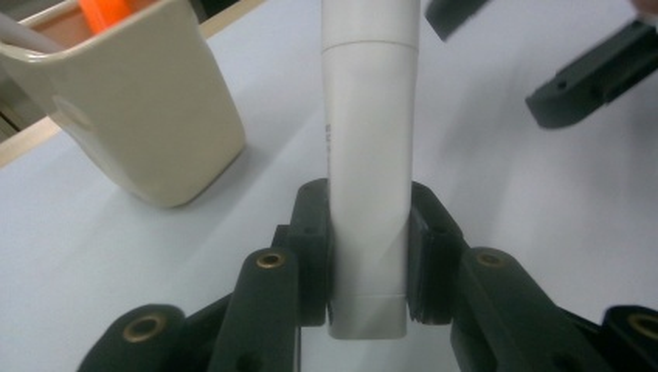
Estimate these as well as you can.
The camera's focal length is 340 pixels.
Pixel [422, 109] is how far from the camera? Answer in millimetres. 251 mm.
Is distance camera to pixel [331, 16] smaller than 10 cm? Yes.
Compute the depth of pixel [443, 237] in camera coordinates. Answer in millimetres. 77 mm.
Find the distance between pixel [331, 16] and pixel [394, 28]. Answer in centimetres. 1.6 cm.
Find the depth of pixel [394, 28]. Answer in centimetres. 8.0 cm.
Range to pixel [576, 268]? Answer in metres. 0.155 m.
